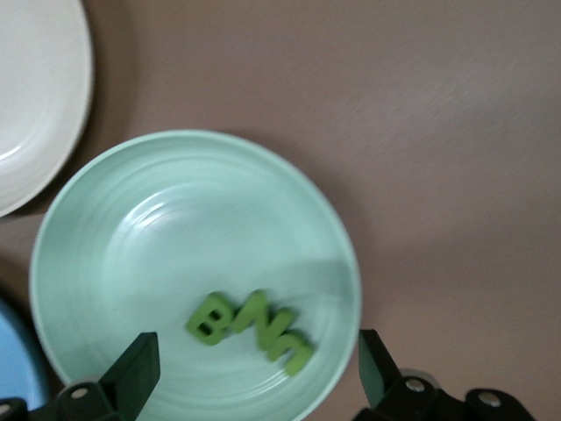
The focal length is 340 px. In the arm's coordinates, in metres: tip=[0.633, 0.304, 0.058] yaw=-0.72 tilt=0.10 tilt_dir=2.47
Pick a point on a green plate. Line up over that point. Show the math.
Green plate: at (178, 217)
Where the gripper would land: (273, 294)
Error right in the image: about -0.060 m
Error up in the image: about 0.050 m
Image right, in the arm's axes = (cos(yaw), sin(yaw)) = (cos(-0.72), sin(-0.72)) = (0.752, -0.659)
Image up, in the arm's axes = (-sin(yaw), cos(yaw)) = (0.659, 0.752)
Move = error right * image right + error up * image up = -0.060 * (0.752, -0.659) + 0.050 * (0.659, 0.752) = (-0.012, 0.077) m
Target = tip + move = (0.633, 0.304) + (-0.012, 0.077) = (0.621, 0.381) m
Length of the move = sqrt((-0.012)^2 + 0.077^2) = 0.078 m
Lined up before the move (within 0.02 m)? 0.078 >= 0.02, so no
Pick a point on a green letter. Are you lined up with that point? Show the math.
Green letter: at (209, 322)
Where the gripper would land: (273, 294)
Error right in the image: about -0.041 m
Error up in the image: about -0.017 m
Image right, in the arm's axes = (cos(yaw), sin(yaw)) = (cos(-0.72), sin(-0.72)) = (0.752, -0.659)
Image up, in the arm's axes = (-sin(yaw), cos(yaw)) = (0.659, 0.752)
Move = error right * image right + error up * image up = -0.041 * (0.752, -0.659) + (-0.017) * (0.659, 0.752) = (-0.042, 0.014) m
Target = tip + move = (0.633, 0.304) + (-0.042, 0.014) = (0.591, 0.318) m
Length of the move = sqrt((-0.042)^2 + 0.014^2) = 0.044 m
Lined up (within 0.02 m)? 0.044 >= 0.02, so no
